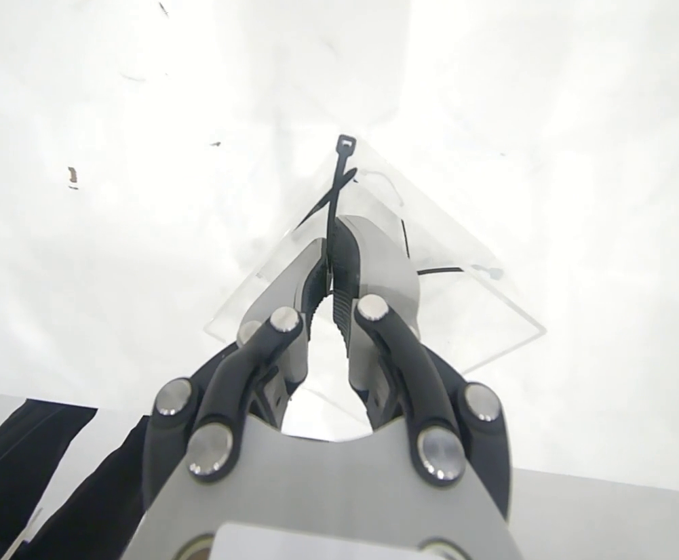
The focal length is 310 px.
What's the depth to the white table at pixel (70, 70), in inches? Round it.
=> 4
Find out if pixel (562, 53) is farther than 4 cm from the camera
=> Yes
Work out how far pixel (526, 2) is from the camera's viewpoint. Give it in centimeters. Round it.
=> 8
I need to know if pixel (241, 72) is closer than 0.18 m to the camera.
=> Yes
